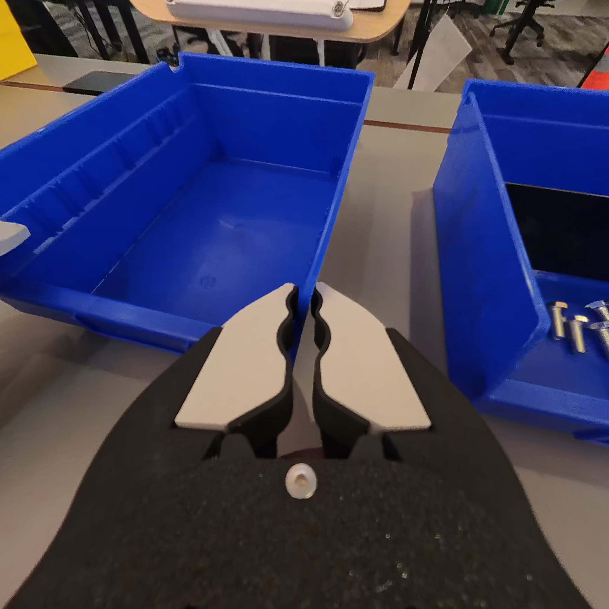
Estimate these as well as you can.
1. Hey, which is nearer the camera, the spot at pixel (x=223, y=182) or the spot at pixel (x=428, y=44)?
the spot at pixel (x=223, y=182)
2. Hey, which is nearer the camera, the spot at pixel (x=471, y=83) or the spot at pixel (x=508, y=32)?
the spot at pixel (x=471, y=83)
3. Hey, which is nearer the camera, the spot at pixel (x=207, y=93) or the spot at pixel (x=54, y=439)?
the spot at pixel (x=54, y=439)
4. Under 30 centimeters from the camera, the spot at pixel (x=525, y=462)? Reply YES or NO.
YES
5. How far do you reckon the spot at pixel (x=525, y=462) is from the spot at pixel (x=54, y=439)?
29.8 centimeters
